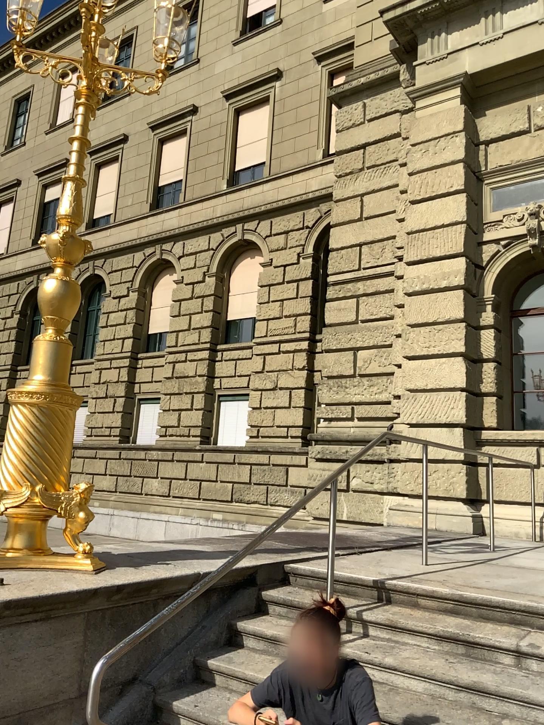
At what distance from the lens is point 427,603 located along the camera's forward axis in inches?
146

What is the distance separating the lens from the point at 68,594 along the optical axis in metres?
2.94

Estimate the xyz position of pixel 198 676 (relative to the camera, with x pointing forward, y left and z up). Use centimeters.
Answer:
(346, 42, -185)

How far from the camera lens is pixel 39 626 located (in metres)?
2.85

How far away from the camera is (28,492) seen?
11.0 ft

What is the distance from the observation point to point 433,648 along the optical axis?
127 inches

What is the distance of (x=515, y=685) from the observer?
2.86 m

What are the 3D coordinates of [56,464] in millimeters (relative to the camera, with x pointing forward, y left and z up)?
(3479, 1234, -633)

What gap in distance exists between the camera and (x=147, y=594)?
3441 mm

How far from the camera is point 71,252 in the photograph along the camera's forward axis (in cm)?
366

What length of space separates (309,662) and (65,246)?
2.68 metres

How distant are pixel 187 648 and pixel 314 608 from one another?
5.12ft

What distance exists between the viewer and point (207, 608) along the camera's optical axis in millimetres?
3801

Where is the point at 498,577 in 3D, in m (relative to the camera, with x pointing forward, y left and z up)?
(4.10, -1.55, -1.51)
